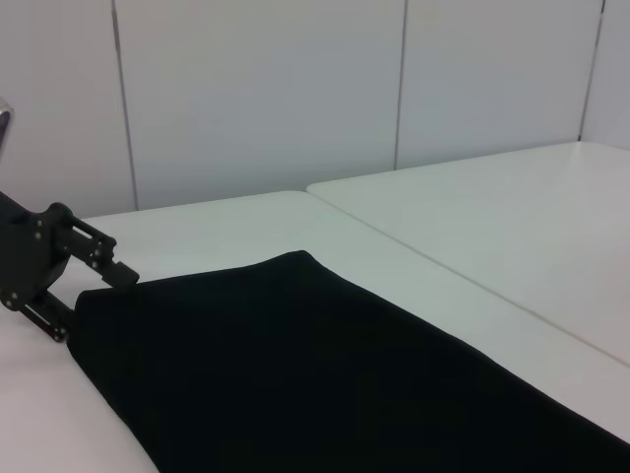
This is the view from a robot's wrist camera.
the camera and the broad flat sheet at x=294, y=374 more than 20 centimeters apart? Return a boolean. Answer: true
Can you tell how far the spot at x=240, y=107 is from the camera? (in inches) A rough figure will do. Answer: 31 inches
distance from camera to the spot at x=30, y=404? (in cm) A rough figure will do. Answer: 37 centimeters
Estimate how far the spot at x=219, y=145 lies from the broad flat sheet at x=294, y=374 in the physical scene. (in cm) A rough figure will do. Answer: 45 centimeters
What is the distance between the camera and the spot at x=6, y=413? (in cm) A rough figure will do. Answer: 36 centimeters
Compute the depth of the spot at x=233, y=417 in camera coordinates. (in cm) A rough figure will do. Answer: 36 centimeters
